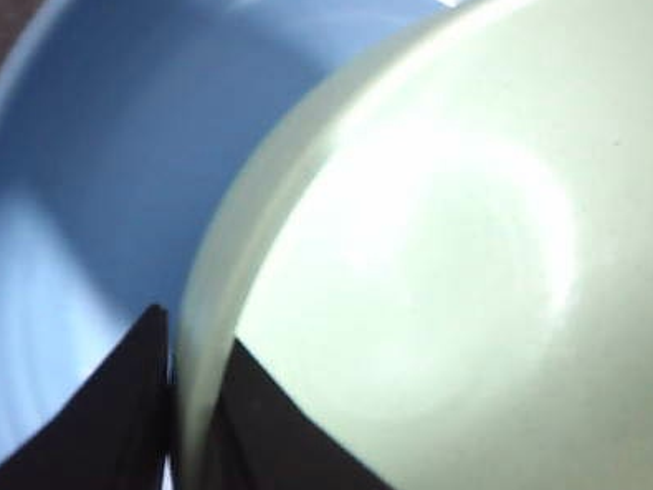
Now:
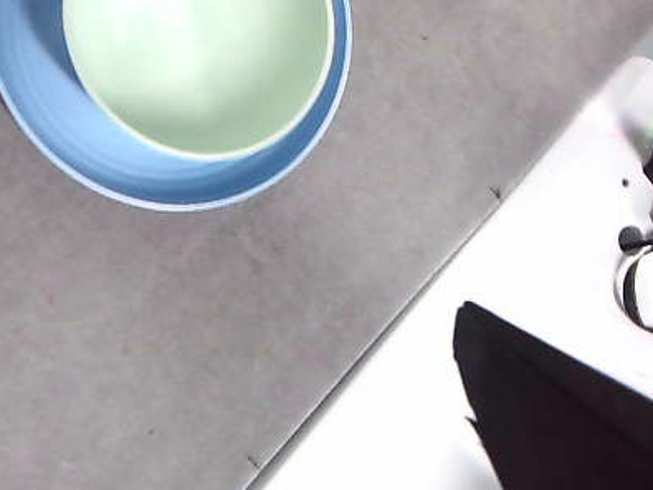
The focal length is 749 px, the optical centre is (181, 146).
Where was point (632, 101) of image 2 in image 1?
out of view
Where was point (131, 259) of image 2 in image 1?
out of view
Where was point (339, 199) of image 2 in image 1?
out of view
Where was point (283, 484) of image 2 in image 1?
out of view
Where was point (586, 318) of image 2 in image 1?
out of view
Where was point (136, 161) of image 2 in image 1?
out of view
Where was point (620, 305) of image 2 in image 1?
out of view
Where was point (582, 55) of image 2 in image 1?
out of view
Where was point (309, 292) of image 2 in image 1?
out of view
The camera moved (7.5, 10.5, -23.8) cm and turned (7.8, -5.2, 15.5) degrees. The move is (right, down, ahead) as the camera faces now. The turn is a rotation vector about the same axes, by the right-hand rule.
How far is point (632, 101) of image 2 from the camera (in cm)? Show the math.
In image 1: out of view, so can't triangulate
Depth by eye ≈ 50.3 cm
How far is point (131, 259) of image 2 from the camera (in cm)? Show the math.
In image 1: out of view, so can't triangulate
Depth by eye ≈ 40.0 cm
